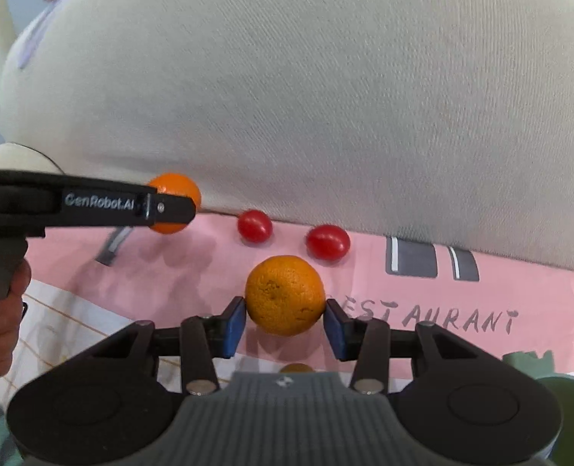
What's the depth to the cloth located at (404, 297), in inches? 7.5
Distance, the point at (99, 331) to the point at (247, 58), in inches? 9.2
